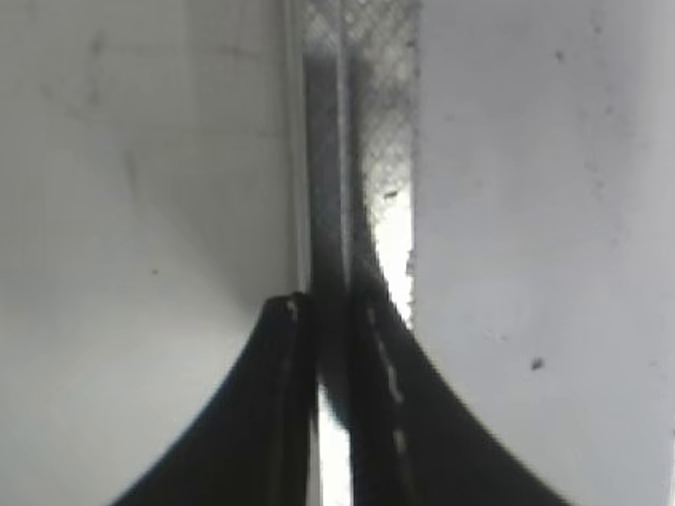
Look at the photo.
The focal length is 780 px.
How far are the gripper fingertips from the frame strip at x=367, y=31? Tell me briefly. My estimate: 5.0 centimeters.
